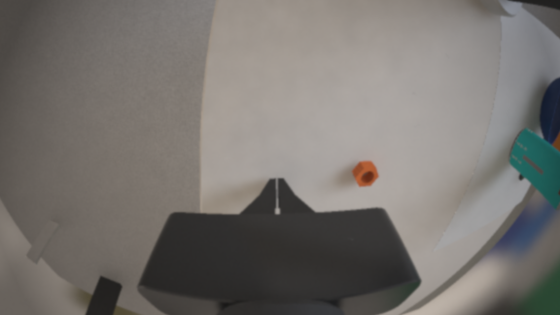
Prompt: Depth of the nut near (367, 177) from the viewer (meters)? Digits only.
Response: 0.171

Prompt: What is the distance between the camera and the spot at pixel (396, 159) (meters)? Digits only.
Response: 0.168

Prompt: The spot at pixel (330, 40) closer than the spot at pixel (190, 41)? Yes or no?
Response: yes

